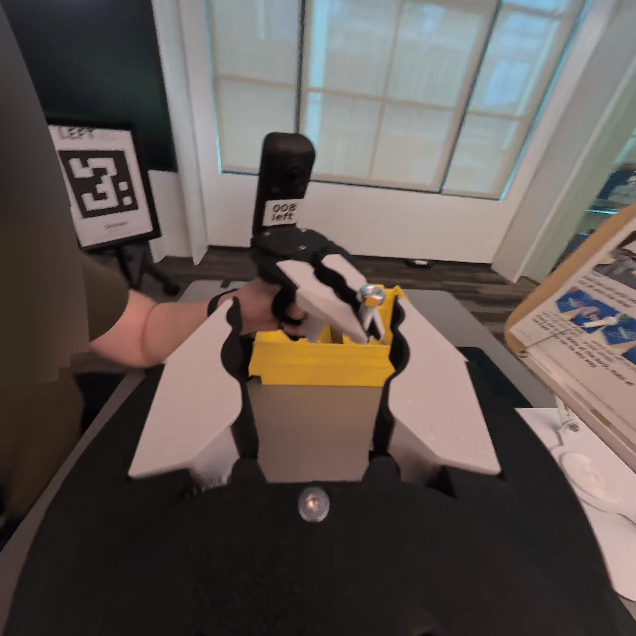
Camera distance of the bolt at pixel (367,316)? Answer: Roughly 18.3 centimeters
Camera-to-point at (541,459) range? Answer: Roughly 6.1 centimeters
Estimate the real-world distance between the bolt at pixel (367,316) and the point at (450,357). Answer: Roughly 9.4 centimeters
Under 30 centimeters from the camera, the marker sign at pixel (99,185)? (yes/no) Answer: No
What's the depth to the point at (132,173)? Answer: Roughly 74.0 centimeters
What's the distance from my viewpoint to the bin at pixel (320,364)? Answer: Roughly 42.5 centimeters
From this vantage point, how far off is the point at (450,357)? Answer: Roughly 9.0 centimeters
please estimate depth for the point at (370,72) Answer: Roughly 227.0 centimeters
